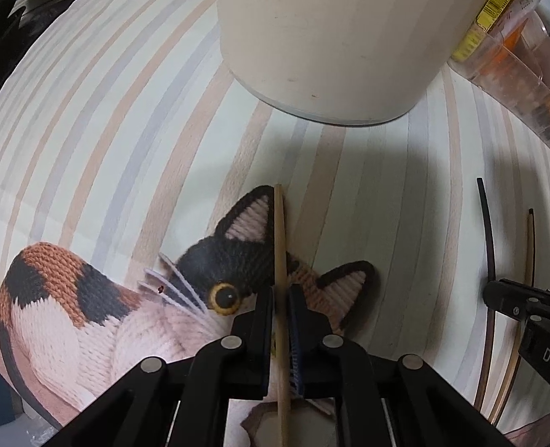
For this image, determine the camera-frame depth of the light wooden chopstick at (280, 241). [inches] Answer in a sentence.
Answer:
From the viewpoint of this photo, the light wooden chopstick at (280, 241) is 5.2 in away.
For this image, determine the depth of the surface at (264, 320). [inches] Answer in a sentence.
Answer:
From the viewpoint of this photo, the surface at (264, 320) is 3.4 in away.
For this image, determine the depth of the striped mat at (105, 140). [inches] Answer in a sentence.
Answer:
From the viewpoint of this photo, the striped mat at (105, 140) is 5.6 in away.
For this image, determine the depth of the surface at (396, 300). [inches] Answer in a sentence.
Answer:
From the viewpoint of this photo, the surface at (396, 300) is 5.1 in away.
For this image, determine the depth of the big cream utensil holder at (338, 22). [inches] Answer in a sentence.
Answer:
From the viewpoint of this photo, the big cream utensil holder at (338, 22) is 3.1 in away.
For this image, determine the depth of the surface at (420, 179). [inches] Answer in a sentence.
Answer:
From the viewpoint of this photo, the surface at (420, 179) is 5.7 in away.
